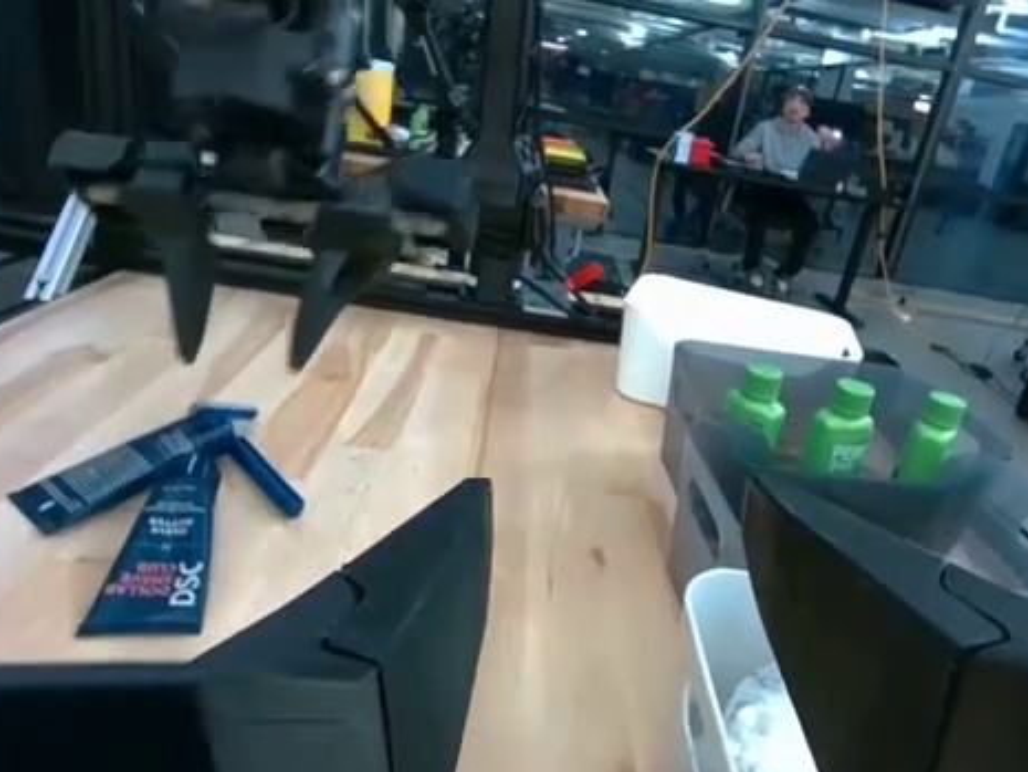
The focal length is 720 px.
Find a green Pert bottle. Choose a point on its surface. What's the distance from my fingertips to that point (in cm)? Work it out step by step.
Where the fingertips would meet: pixel (635, 517), depth ~ 10.9 cm
Green Pert bottle: pixel (929, 445), depth ~ 43.4 cm
Ahead = object depth - fingertip depth = 43.4 - 10.9 = 32.5 cm
Right of the fingertips ~ 21.0 cm
Down from the fingertips ~ 1.3 cm
Distance = sqrt(ahead**2 + right**2 + down**2) = sqrt(32.5**2 + 21.0**2 + 1.3**2) = 38.7 cm
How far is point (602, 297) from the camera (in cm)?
80.9
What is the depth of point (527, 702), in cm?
30.0
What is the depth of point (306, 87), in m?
0.301
